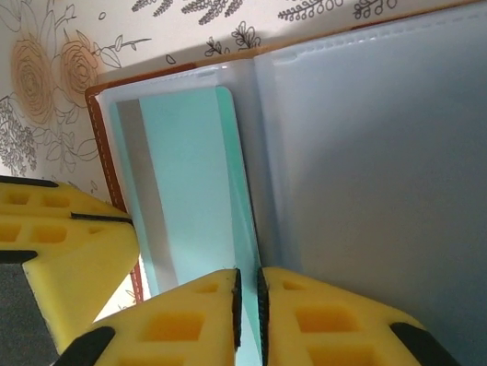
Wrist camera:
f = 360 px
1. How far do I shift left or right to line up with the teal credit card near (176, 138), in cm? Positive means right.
-2.1
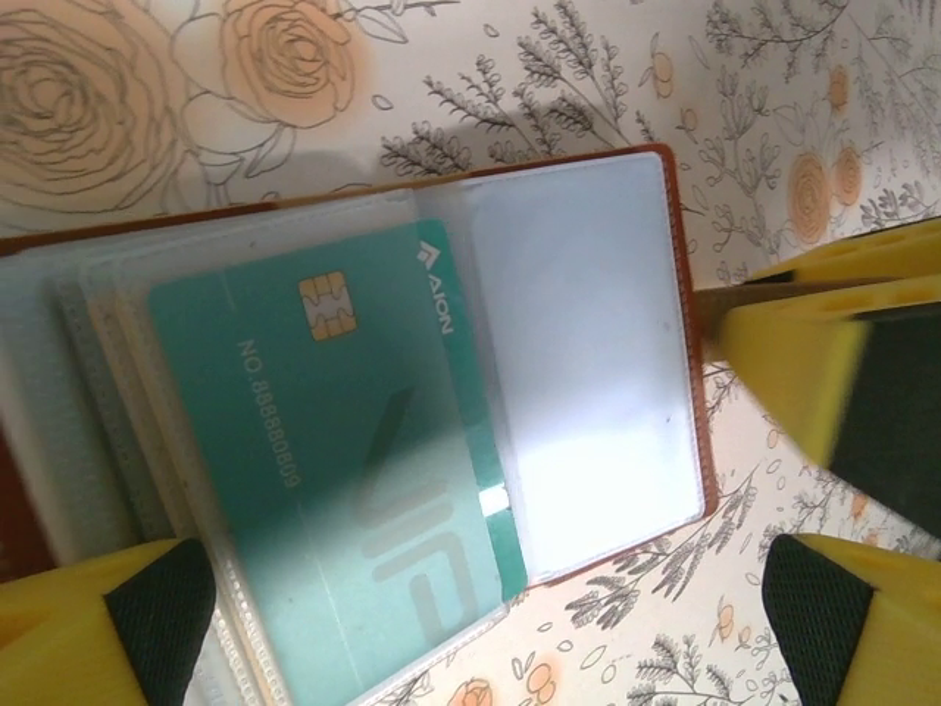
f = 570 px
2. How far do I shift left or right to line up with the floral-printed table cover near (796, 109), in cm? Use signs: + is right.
+12.8
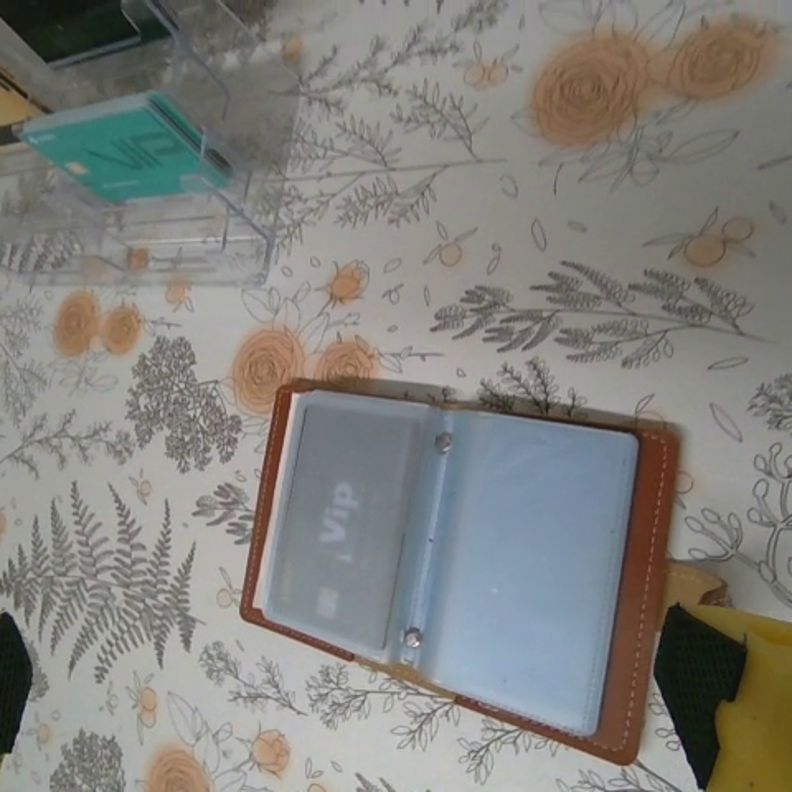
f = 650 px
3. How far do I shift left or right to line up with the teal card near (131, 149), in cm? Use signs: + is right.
-9.0
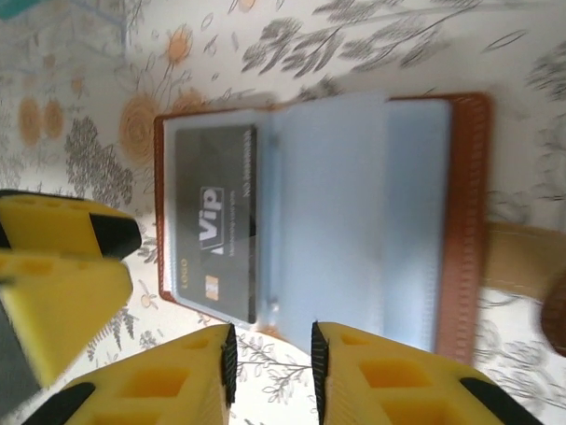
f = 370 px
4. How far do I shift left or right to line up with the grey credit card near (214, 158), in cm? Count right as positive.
-2.6
